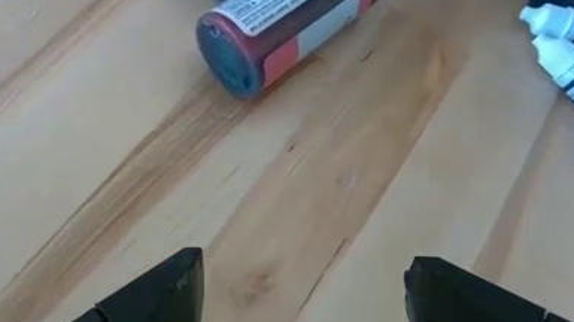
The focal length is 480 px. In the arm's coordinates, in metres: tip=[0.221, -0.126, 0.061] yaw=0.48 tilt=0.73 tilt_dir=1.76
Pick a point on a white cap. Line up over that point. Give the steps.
White cap: pixel (555, 23)
Where the gripper would land: (247, 302)
Gap right in the image ≈ 0.139 m
Gap up in the image ≈ 0.127 m
Image right, in the arm's axes = (cos(yaw), sin(yaw)) = (cos(0.48), sin(0.48)) = (0.887, 0.462)
Image up, in the arm's axes = (-sin(yaw), cos(yaw)) = (-0.462, 0.887)
Move = gap right · image right + gap up · image up = 0.139 · (0.887, 0.462) + 0.127 · (-0.462, 0.887) = (0.065, 0.177) m
New position = tip + move = (0.221, -0.126) + (0.065, 0.177) = (0.286, 0.051) m
Length of the move = √(0.065² + 0.177²) = 0.189 m
Lined up to begin with (within 0.02 m)? 0.189 ≥ 0.02, so no
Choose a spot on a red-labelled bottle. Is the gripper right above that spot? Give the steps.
Red-labelled bottle: pixel (284, 15)
Where the gripper would land: (247, 302)
Gap right in the image ≈ 0.006 m
Gap up in the image ≈ 0.097 m
Image right, in the arm's axes = (cos(yaw), sin(yaw)) = (cos(0.48), sin(0.48)) = (0.887, 0.462)
Image up, in the arm's axes = (-sin(yaw), cos(yaw)) = (-0.462, 0.887)
Move = gap right · image right + gap up · image up = 0.006 · (0.887, 0.462) + 0.097 · (-0.462, 0.887) = (-0.039, 0.089) m
New position = tip + move = (0.221, -0.126) + (-0.039, 0.089) = (0.182, -0.037) m
Length of the move = √((-0.039)² + 0.089²) = 0.097 m
Lined up (within 0.02 m)? 0.097 ≥ 0.02, so no
